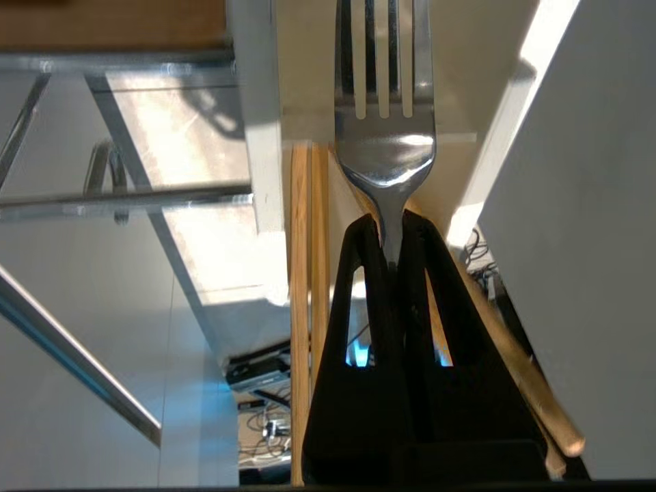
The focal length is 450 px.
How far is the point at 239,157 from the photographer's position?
84.8cm

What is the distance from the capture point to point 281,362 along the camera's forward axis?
1.481 meters

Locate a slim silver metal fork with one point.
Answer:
(385,123)

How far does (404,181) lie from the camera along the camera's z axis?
0.378ft

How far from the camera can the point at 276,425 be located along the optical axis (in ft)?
6.173
